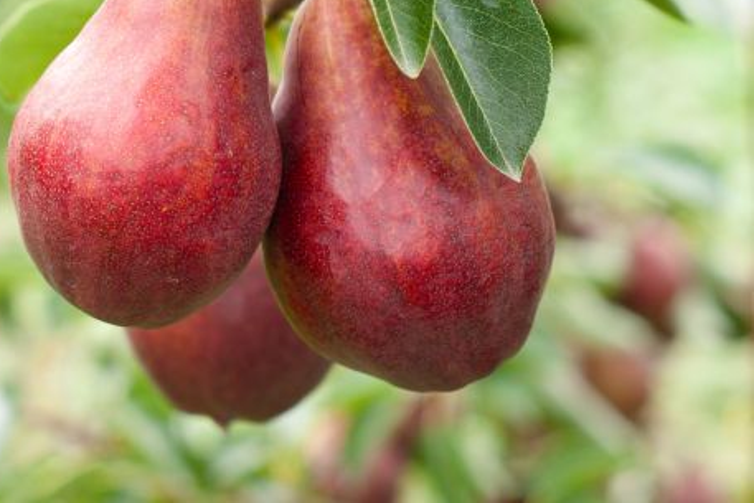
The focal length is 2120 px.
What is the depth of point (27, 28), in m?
0.614
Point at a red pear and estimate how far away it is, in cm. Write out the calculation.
Position in the image: (395, 211)
Opposite edges: (309, 0), (464, 383)
Apparent size = √((464 - 309)² + (383 - 0)²) = 413 px
True size ≈ 9.8 cm
Depth = focal length × true size / apparent size = 2120 × 9.8 / 413 = 50.3 cm
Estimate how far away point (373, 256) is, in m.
0.497
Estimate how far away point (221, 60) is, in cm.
50.9
